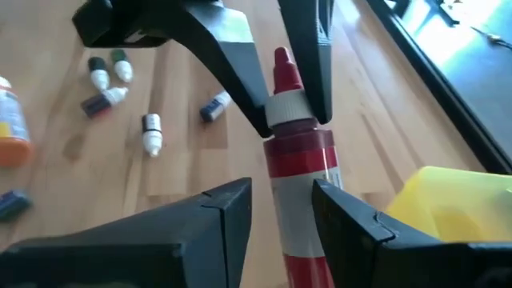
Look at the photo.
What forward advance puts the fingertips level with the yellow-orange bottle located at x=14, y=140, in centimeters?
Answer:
Around 11.3 centimeters forward.
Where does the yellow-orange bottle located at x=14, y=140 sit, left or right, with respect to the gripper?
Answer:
Left, that's it.
